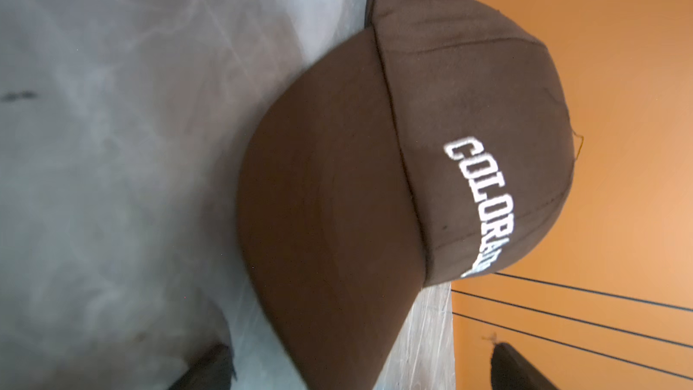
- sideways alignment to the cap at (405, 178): 2 centimeters right.
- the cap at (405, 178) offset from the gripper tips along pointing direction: 6 centimeters.
